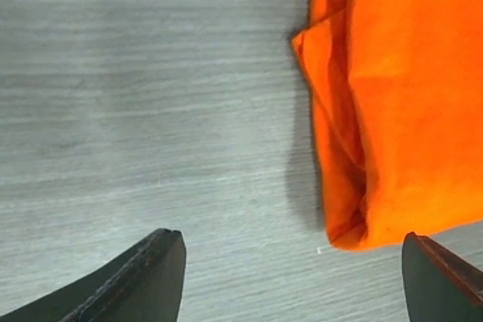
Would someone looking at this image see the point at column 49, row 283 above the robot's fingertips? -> No.
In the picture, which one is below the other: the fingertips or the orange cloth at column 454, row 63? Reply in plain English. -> The fingertips appear below the orange cloth at column 454, row 63 in the picture.
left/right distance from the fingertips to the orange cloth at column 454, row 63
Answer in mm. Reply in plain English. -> Best guess: 86 mm to the right.
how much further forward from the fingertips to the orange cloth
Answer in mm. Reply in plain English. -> Approximately 142 mm.
